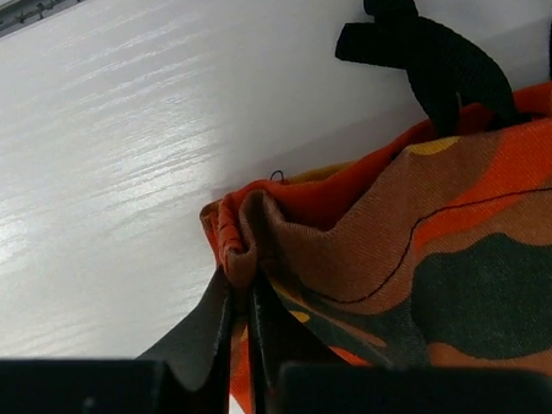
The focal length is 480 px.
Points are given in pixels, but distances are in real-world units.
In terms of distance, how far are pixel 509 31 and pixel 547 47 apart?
0.035 feet

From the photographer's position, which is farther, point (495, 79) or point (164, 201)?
point (164, 201)

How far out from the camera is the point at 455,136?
123mm

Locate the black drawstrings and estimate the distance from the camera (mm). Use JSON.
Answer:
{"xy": [420, 42], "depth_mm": 122}

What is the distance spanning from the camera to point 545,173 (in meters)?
0.121

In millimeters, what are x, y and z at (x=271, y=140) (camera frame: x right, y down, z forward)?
(-2, -19, 137)

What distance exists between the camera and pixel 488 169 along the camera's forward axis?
0.122m

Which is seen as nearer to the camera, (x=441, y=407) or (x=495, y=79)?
(x=441, y=407)

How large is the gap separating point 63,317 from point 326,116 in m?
0.116

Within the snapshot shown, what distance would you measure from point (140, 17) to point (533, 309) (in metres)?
0.132

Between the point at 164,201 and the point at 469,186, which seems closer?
the point at 469,186

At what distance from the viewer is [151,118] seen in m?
0.136

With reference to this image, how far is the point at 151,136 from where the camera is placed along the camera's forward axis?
5.45 inches

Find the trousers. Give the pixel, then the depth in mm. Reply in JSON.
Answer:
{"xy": [493, 233], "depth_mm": 128}

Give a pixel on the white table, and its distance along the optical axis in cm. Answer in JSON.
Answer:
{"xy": [39, 170], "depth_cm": 14.4}

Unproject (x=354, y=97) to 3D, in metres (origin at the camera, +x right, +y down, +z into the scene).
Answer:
(0.021, -0.029, 0.131)

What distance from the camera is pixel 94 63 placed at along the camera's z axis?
131 mm

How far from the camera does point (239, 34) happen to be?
12.6 centimetres

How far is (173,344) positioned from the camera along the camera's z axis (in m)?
0.087
